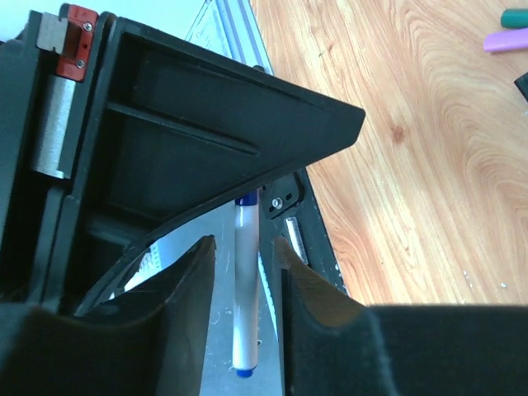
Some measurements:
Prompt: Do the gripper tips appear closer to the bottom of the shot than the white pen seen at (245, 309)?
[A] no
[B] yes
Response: [A] no

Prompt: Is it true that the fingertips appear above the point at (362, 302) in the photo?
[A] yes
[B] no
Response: [A] yes

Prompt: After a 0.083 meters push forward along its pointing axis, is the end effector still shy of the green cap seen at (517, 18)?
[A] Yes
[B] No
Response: [A] Yes

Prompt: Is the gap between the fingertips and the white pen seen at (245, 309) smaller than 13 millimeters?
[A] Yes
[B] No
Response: [B] No

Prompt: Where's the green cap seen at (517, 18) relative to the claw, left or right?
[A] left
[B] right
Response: [B] right

